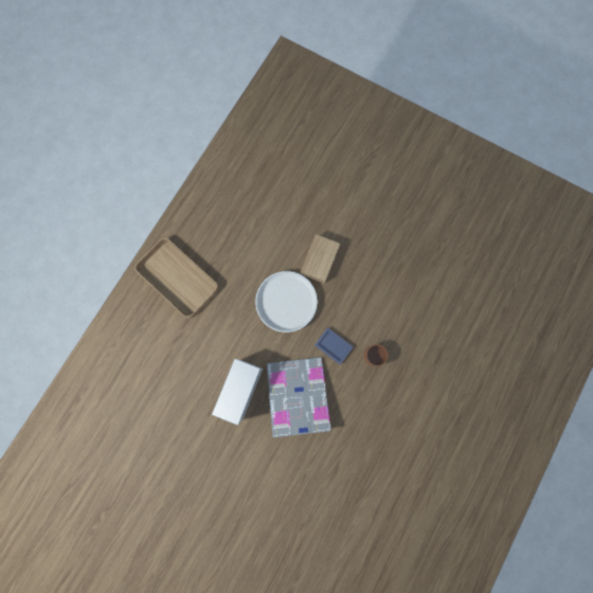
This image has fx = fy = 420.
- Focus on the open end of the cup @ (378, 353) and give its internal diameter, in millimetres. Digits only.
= 44
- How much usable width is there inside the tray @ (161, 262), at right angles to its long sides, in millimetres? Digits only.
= 102
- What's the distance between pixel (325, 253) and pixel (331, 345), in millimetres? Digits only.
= 213
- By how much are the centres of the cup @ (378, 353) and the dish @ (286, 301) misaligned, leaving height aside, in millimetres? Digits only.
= 237
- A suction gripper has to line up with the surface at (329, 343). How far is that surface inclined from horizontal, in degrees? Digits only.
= 1
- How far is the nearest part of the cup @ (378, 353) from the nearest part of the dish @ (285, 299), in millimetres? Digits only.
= 142
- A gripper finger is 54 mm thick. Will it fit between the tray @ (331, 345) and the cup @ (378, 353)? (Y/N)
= N
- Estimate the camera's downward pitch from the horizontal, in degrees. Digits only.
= 80
